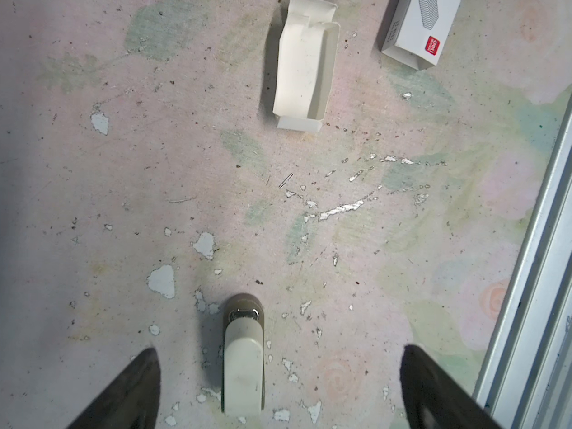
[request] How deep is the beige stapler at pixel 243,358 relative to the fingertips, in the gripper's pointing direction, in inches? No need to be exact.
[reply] 2
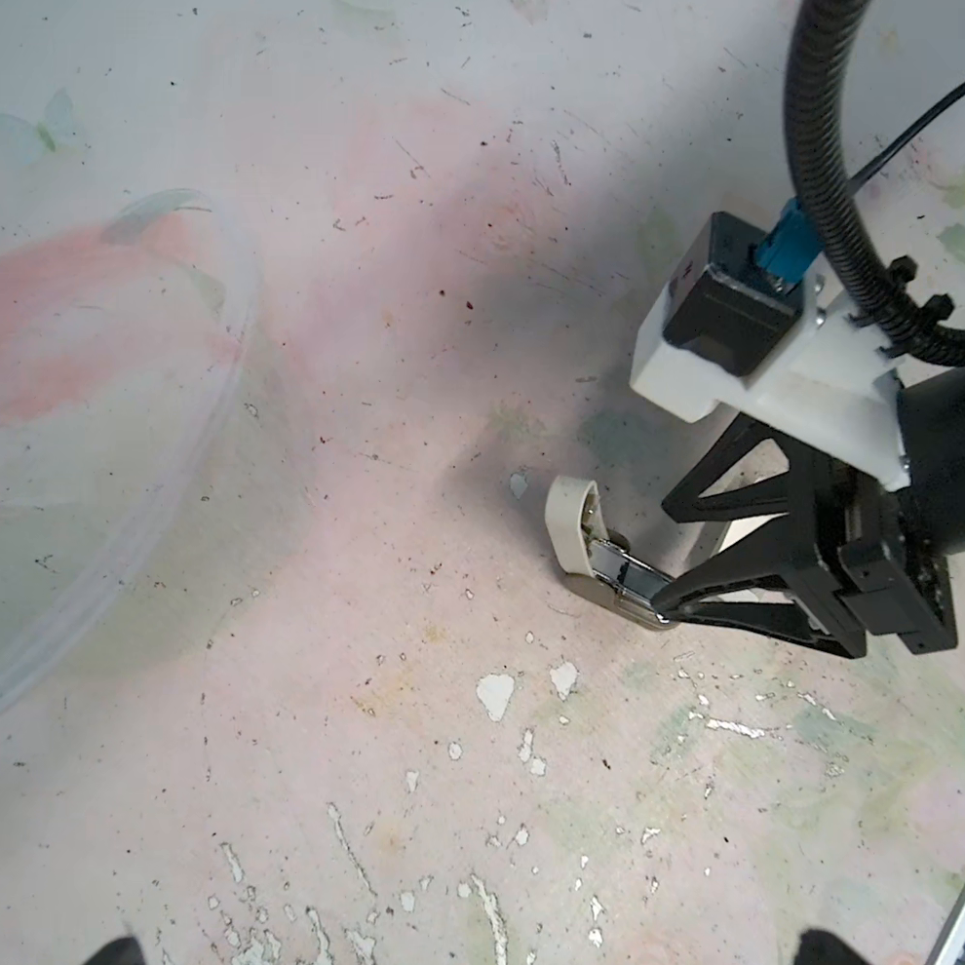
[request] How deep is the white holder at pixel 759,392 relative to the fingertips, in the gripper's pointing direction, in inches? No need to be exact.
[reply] 5
